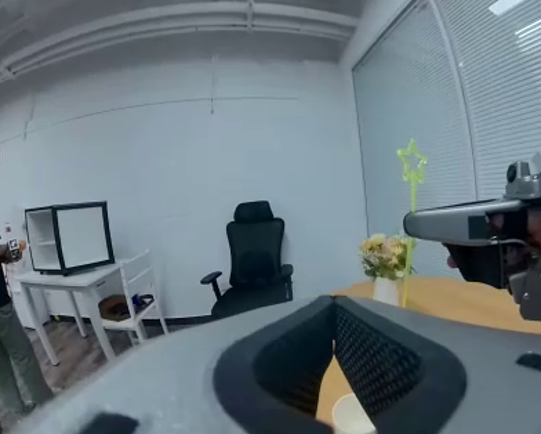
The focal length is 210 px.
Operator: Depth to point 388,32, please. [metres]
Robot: 1.030 metres.
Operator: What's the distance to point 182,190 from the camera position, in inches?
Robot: 77.7 inches.
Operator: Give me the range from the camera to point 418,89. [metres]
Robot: 0.909 metres.
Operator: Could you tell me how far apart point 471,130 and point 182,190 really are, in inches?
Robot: 87.0 inches.
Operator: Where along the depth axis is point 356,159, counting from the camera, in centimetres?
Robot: 191.6 centimetres.
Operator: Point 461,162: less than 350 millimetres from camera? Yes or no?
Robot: No.
